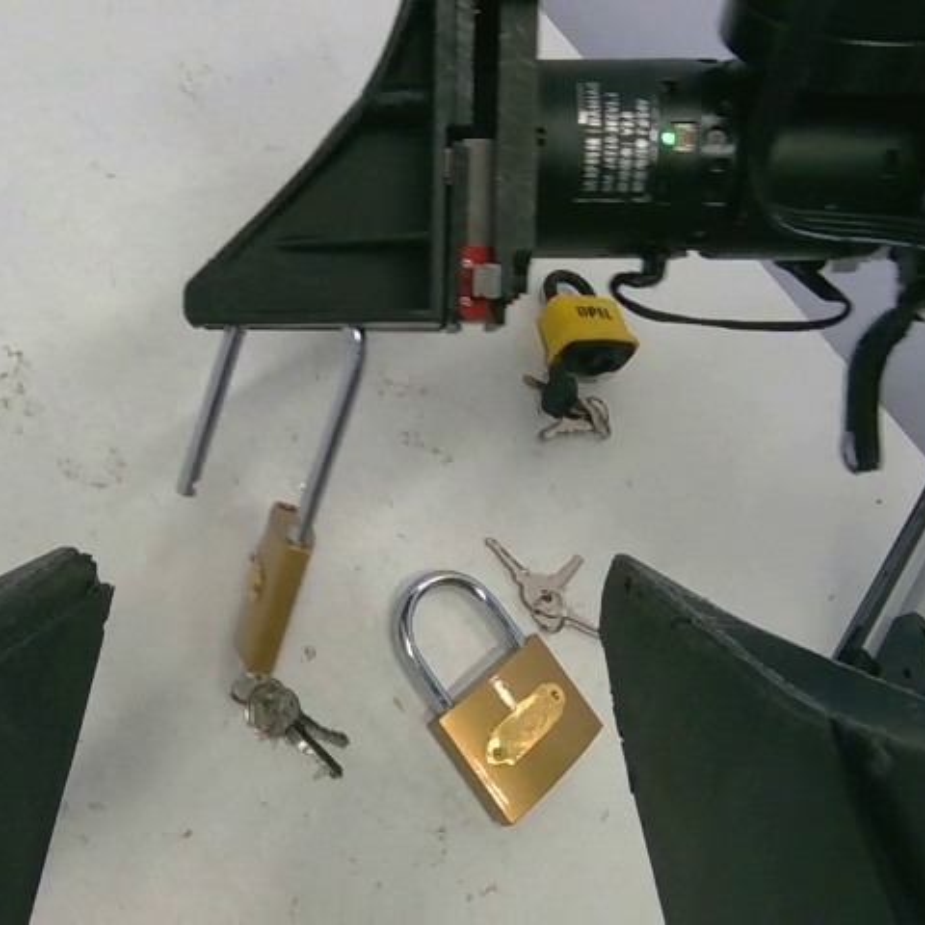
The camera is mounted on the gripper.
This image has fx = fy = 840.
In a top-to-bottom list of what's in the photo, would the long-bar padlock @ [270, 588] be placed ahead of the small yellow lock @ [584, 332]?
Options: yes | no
no
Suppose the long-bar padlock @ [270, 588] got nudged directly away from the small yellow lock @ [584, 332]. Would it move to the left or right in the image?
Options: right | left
left
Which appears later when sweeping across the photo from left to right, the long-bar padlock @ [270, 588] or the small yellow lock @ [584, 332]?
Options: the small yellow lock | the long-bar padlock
the small yellow lock
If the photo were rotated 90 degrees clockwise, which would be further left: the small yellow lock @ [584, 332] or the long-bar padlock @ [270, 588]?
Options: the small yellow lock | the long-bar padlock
the long-bar padlock
